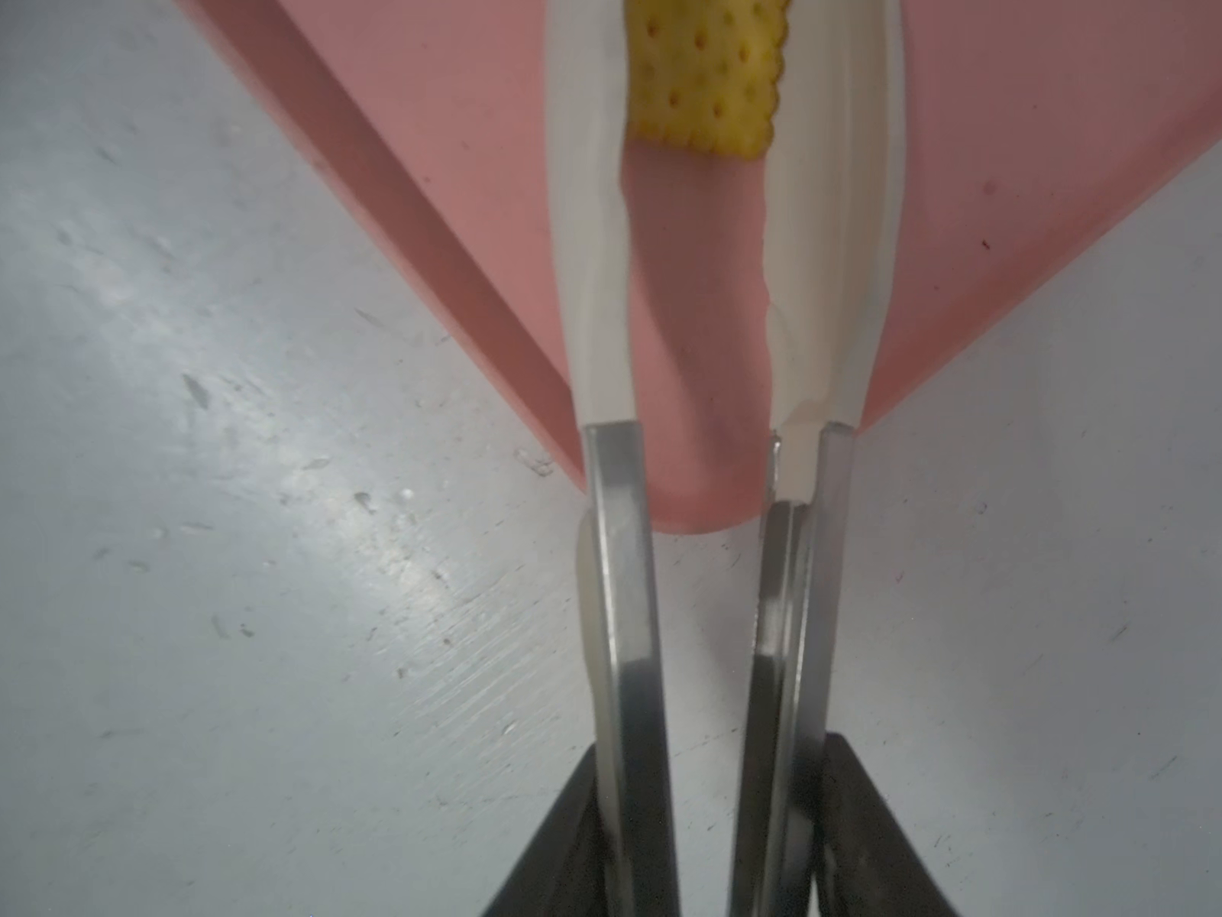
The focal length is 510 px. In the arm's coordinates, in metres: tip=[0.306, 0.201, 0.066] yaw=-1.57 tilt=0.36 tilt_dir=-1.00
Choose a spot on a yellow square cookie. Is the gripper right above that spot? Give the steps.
Yellow square cookie: at (708, 87)
Going straight down, the gripper lands at: (700, 771)
Error right in the picture ≈ 0.013 m
Error up in the picture ≈ 0.116 m
Picture right, in the arm's axes = (cos(yaw), sin(yaw)) = (cos(-1.57), sin(-1.57)) = (0.001, -1.000)
Picture up, in the arm's axes = (-sin(yaw), cos(yaw)) = (1.000, 0.001)
Move = error right · picture right + error up · picture up = 0.013 · (0.001, -1.000) + 0.116 · (1.000, 0.001) = (0.116, -0.013) m
Goal = tip + move = (0.306, 0.201) + (0.116, -0.013) = (0.422, 0.188) m
Distance to move = √(0.116² + (-0.013)²) = 0.117 m
Lined up (within 0.02 m)? 0.117 ≥ 0.02, so no
